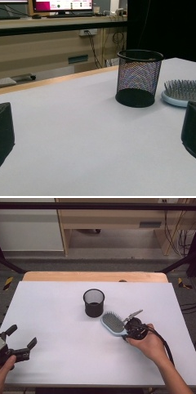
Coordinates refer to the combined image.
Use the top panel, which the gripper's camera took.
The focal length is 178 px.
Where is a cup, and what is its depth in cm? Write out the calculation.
Location: (138, 77)
Edge pixels: (117, 78), (157, 79)
Size in pixels = √((157 - 117)² + (79 - 78)²) = 40 px
Actual size ≈ 7.5 cm
Distance from the camera = focal length × actual size / size in pixels = 178 × 7.5 / 40 = 33.4 cm
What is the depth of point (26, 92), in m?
0.432
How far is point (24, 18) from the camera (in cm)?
151.3
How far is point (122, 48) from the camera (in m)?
1.874
